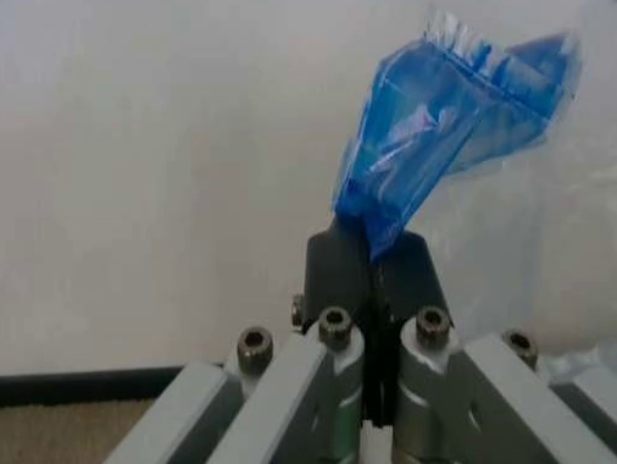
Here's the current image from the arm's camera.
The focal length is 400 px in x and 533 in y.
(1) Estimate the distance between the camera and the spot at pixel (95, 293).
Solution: It's roughly 0.610 m from the lens.
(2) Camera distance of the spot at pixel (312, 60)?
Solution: I'd estimate 0.463 m.
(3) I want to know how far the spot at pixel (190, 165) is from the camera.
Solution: It's 0.520 m away.
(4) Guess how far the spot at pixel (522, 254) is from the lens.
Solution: Around 0.581 m.
